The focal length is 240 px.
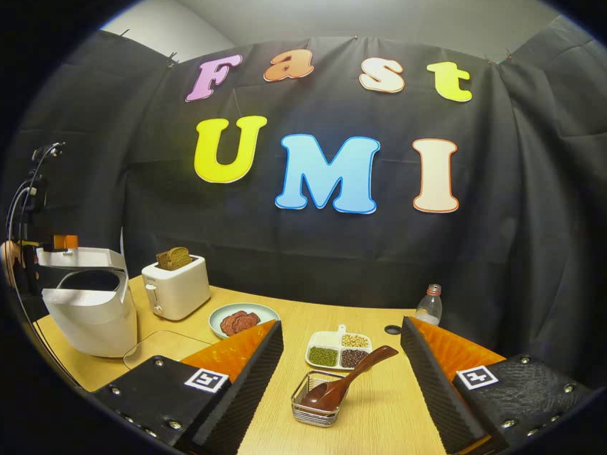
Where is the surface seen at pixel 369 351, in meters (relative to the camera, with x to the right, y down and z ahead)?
(0.141, 0.334, 0.457)

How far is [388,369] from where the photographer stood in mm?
392

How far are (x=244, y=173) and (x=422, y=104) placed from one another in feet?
2.51

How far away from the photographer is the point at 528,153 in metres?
0.46

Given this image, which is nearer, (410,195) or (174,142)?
(410,195)

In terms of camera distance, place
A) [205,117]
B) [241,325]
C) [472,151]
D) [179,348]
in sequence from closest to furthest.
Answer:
1. [179,348]
2. [241,325]
3. [472,151]
4. [205,117]

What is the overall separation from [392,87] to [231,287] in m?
1.15

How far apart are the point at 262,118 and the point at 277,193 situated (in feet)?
1.19

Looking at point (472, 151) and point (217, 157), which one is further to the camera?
point (217, 157)

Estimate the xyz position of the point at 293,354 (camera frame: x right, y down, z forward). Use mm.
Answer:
(-36, 337, 470)

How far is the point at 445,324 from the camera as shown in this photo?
666mm

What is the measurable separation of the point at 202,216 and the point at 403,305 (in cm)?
88.9

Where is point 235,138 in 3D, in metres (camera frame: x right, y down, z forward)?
(-0.291, -0.407, 0.863)

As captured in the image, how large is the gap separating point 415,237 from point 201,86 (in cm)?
123.9

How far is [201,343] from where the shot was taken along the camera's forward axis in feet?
1.58

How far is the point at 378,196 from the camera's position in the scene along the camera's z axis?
754 mm

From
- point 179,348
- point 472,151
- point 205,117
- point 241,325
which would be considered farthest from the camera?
point 205,117

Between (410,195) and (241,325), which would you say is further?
(410,195)

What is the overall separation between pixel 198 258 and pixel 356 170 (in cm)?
63.6

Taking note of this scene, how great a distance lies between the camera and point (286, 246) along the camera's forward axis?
33.25 inches

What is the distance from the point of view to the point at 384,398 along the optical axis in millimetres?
301

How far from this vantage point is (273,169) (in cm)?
83.9

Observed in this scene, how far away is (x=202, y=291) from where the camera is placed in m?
0.70
